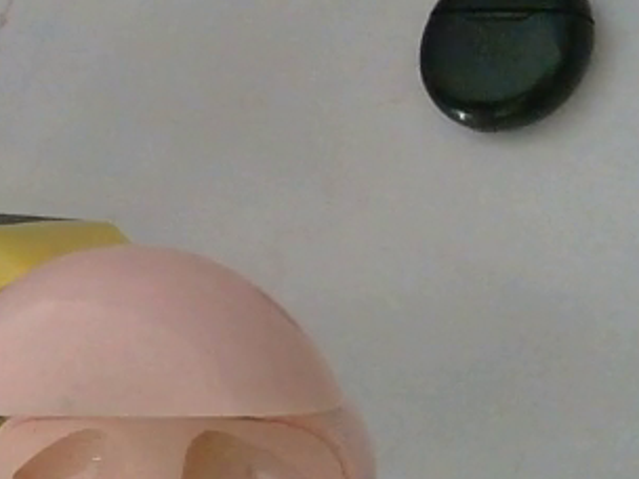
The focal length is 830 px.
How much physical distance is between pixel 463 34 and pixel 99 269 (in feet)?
0.61

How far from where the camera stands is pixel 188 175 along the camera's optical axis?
12.96 inches

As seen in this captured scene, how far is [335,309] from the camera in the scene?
11.40 inches

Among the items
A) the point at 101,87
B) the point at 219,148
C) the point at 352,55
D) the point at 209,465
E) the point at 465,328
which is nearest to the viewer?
the point at 209,465

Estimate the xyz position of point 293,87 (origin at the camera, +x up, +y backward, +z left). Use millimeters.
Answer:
(55, -307, 10)

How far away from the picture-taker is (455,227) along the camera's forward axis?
0.27 m

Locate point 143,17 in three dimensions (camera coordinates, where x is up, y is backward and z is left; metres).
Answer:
(0.094, -0.350, 0.075)

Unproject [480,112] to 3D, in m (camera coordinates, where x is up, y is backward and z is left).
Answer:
(0.037, -0.253, -0.046)

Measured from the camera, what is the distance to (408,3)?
0.29 meters

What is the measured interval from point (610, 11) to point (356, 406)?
0.469ft

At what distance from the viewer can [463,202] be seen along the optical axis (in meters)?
0.27

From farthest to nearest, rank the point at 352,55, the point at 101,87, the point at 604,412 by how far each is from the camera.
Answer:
1. the point at 101,87
2. the point at 352,55
3. the point at 604,412

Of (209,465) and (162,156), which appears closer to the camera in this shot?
(209,465)

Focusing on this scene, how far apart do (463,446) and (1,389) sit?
0.20m

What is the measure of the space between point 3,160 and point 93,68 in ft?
0.24

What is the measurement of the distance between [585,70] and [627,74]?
0.01 meters

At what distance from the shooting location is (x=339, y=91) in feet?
0.97

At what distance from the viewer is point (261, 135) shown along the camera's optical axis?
1.025 feet

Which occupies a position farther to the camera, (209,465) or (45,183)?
(45,183)

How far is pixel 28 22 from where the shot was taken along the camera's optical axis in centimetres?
39.1

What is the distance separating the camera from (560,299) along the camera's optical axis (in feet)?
0.83

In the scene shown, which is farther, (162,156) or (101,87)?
(101,87)
